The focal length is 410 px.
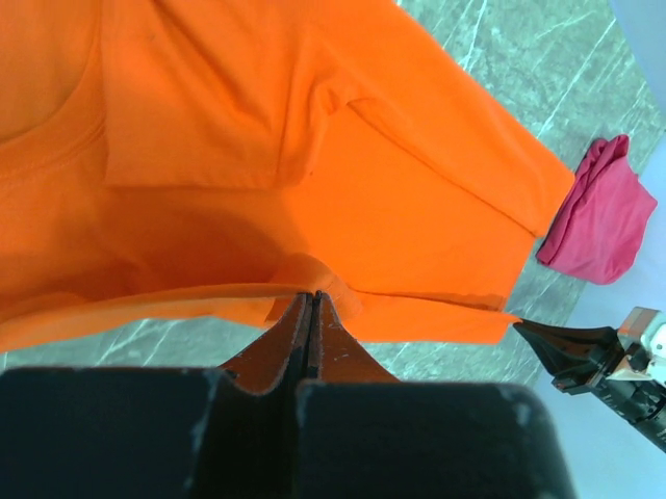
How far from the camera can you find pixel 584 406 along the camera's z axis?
28.93 inches

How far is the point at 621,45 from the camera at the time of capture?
0.52 m

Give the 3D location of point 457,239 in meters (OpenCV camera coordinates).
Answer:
(0.142, -0.014, 0.459)

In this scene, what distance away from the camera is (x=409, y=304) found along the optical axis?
1.463 feet

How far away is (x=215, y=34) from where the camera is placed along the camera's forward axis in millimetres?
238

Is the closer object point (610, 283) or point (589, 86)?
point (589, 86)

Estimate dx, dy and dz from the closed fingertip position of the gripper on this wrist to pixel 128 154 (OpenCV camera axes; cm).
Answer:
(-11.2, -7.4, 8.5)

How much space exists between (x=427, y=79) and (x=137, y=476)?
0.37 metres

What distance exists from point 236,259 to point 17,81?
0.16 metres

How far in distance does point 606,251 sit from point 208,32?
2.218ft

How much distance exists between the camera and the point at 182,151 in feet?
0.83

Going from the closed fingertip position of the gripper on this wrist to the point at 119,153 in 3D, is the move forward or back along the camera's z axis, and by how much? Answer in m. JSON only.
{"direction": "forward", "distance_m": 0.082}

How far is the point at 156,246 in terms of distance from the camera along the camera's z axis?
0.27 m

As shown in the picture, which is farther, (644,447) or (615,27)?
(644,447)

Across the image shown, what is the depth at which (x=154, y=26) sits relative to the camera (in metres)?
0.22

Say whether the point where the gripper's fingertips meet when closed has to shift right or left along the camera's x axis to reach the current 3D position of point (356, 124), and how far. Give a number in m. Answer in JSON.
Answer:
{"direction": "right", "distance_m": 0.026}

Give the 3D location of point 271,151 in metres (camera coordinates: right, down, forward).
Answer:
(-0.043, -0.071, 0.288)

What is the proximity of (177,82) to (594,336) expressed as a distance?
1.595 feet

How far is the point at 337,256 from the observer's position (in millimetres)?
365

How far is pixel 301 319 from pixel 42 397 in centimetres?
8.2

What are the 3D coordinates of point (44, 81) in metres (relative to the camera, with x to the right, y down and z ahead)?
(-0.148, -0.088, 0.207)

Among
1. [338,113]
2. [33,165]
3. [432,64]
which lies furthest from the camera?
[432,64]

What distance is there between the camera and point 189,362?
320mm

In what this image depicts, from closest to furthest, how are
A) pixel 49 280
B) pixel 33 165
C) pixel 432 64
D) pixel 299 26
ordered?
pixel 33 165 → pixel 49 280 → pixel 299 26 → pixel 432 64

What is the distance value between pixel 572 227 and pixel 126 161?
569mm

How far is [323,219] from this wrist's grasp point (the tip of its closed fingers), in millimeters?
197
